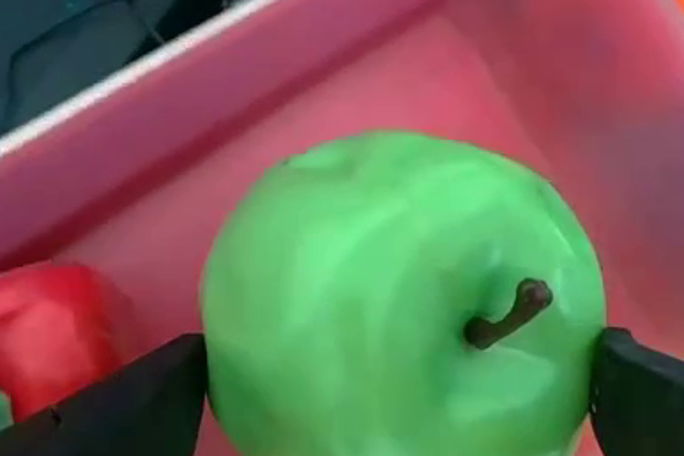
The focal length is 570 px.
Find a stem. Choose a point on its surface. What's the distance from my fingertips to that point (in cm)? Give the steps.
Where the fingertips would meet: pixel (391, 353), depth ≈ 11.0 cm
Stem: pixel (516, 313), depth ≈ 8.1 cm
Ahead = object depth - fingertip depth = 8.1 - 11.0 = -2.9 cm
Right of the fingertips ≈ 1.5 cm
Down from the fingertips ≈ -1.1 cm
Total distance = sqrt(ahead^2 + right^2 + down^2) = sqrt((-2.9)^2 + 1.5^2 + (-1.1)^2) = 3.4 cm
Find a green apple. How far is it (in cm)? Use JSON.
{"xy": [386, 326], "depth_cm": 7.9}
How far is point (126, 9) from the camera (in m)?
0.475
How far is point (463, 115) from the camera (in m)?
0.187
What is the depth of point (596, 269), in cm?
9.8
